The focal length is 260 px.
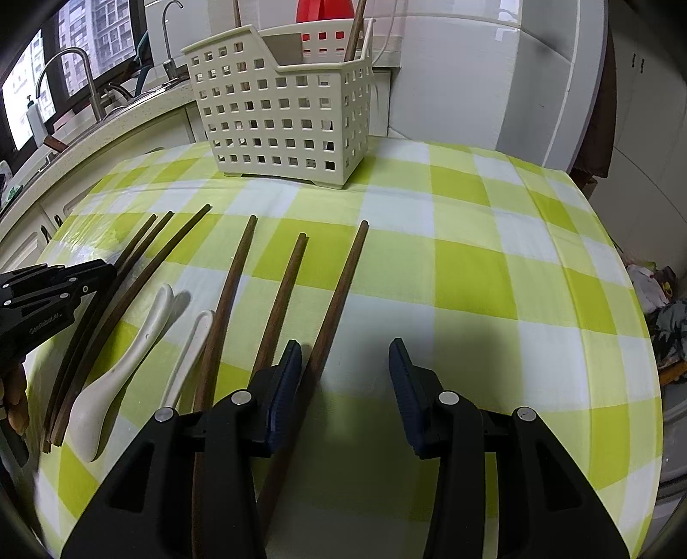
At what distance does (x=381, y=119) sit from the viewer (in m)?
0.55

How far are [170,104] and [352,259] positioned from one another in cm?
46.8

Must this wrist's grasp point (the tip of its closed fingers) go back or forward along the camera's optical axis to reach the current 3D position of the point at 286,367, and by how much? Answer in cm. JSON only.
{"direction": "back", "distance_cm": 3.1}

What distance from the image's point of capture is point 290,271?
0.16 metres

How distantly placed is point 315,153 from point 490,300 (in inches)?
6.55

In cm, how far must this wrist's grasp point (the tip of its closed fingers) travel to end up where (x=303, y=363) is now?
2.2

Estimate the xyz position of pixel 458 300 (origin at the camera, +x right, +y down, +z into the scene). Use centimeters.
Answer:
(6.7, 0.9, 14.7)

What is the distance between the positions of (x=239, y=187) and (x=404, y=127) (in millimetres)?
467

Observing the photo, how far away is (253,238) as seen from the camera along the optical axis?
0.18 metres

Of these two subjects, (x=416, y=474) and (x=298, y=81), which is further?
(x=298, y=81)

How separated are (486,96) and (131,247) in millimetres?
502

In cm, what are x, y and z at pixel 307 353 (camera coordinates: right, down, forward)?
(-1.9, 3.5, 13.1)

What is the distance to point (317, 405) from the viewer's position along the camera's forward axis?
4.53 inches

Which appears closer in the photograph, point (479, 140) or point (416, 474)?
point (416, 474)

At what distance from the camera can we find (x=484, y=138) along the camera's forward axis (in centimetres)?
33.8

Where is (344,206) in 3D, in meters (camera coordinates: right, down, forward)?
(-0.001, -0.061, 0.201)

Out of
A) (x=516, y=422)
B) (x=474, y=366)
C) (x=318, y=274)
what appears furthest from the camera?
(x=318, y=274)

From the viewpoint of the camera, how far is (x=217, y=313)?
0.468 feet

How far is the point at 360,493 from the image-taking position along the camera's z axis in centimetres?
8.9

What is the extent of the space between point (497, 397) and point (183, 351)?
172 mm

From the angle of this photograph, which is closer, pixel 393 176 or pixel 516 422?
pixel 516 422

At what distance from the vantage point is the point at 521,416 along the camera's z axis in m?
0.06

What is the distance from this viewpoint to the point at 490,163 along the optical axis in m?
0.26

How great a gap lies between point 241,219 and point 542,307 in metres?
0.23

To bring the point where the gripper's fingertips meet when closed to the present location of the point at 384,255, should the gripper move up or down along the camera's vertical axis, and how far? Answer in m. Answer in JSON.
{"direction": "up", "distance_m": 0.055}

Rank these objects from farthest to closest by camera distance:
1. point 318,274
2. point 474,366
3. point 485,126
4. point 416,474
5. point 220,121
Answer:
point 485,126 → point 220,121 → point 318,274 → point 474,366 → point 416,474

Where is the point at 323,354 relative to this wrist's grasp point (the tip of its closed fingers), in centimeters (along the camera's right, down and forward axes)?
(-1.2, -0.1, 0.1)
